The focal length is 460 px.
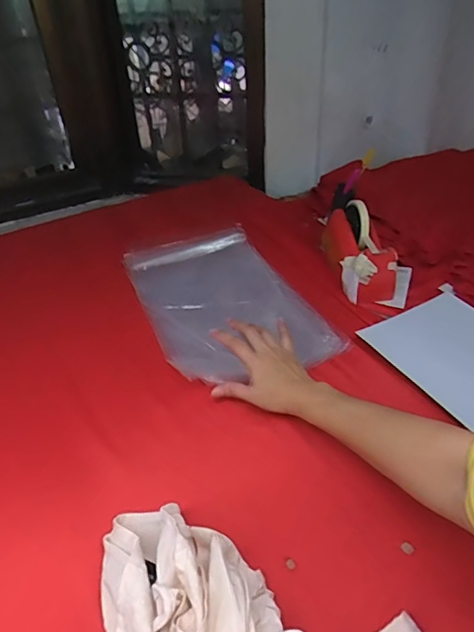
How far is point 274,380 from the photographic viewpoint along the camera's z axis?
57.8cm

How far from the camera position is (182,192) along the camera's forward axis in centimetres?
106.5

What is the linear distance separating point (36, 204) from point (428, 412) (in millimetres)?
1287

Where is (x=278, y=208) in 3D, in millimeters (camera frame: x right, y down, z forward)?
(93, -244, 1048)

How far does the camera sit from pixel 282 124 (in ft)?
3.660

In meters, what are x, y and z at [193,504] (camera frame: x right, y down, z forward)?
(-0.048, 0.208, 0.511)

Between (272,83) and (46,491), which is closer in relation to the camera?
(46,491)

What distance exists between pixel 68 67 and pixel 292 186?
2.100ft

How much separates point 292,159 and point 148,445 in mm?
844

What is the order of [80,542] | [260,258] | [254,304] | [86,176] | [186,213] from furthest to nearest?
[86,176] > [186,213] > [260,258] > [254,304] > [80,542]

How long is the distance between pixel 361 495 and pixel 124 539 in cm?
25.2

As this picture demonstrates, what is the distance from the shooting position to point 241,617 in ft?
1.201

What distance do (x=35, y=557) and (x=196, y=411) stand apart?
0.234m

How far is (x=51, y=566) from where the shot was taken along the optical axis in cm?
48.3

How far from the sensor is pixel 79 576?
47.9 cm

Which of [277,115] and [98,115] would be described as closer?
[277,115]

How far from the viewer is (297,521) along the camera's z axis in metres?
0.500

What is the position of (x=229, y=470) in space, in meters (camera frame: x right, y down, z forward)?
(-0.009, 0.178, 0.534)

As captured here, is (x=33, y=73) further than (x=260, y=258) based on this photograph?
Yes

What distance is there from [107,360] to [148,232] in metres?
0.404

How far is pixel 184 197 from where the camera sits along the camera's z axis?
1.059m

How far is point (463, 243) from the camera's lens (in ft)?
2.940

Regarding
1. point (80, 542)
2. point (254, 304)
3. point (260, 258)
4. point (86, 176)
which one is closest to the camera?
point (80, 542)
